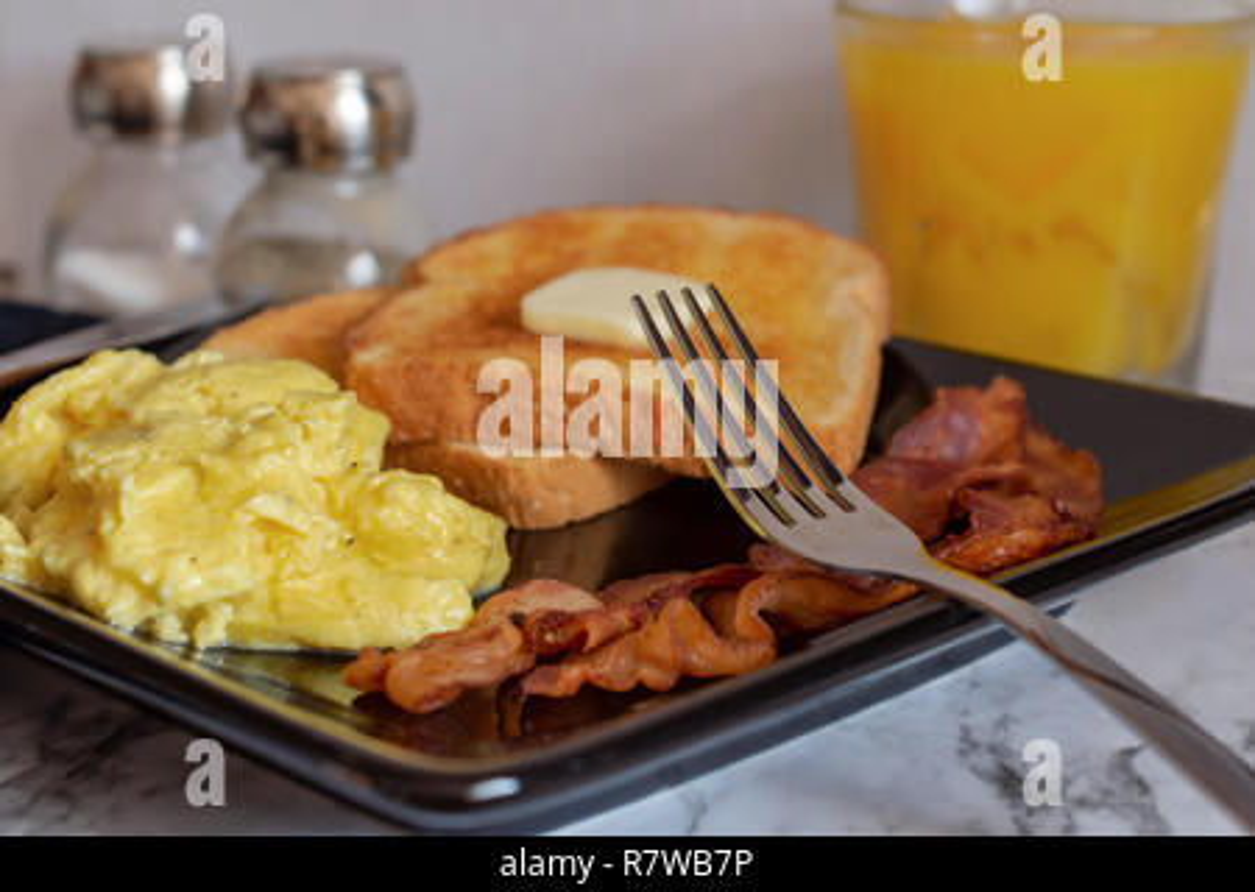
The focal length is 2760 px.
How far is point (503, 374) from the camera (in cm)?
51.1
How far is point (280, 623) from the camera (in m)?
0.434
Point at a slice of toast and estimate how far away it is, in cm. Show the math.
Pixel: (732, 252)
Endpoints: (352, 330), (888, 302)
Span in the image = sqrt((888 - 352)**2 + (330 - 302)**2) = 537 px
Physical span ~ 10.9 cm
Distance = focal length * physical span / span in the image = 2760 * 10.9 / 537 = 56.0 cm
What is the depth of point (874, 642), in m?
0.421
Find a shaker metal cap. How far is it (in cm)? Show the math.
Pixel: (327, 112)
Endpoints: (241, 112), (414, 112)
Span in the image = 414 - 241 = 173 px
Physical span ~ 4.3 cm
Distance = focal length * physical span / span in the image = 2760 * 4.3 / 173 = 68.6 cm
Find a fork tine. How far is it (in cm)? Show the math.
Pixel: (709, 400)
Endpoints: (637, 296), (782, 522)
Span in the image = sqrt((782 - 637)**2 + (522 - 296)**2) = 269 px
Physical span ~ 4.5 cm
Distance = focal length * physical span / span in the image = 2760 * 4.5 / 269 = 46.2 cm
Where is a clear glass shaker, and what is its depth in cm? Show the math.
Pixel: (140, 185)
Endpoints: (121, 313), (165, 43)
Span in the image = sqrt((165 - 121)**2 + (313 - 43)**2) = 274 px
Physical span ~ 7.6 cm
Distance = focal length * physical span / span in the image = 2760 * 7.6 / 274 = 76.6 cm
